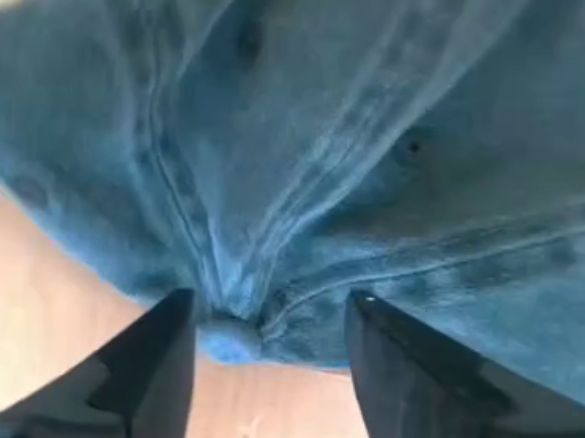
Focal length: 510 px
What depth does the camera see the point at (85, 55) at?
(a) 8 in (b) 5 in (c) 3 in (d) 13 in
(b) 5 in
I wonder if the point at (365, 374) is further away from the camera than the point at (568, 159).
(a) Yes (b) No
(b) No
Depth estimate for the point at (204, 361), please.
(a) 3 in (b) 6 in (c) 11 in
(b) 6 in
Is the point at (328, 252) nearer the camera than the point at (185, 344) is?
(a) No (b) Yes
(a) No
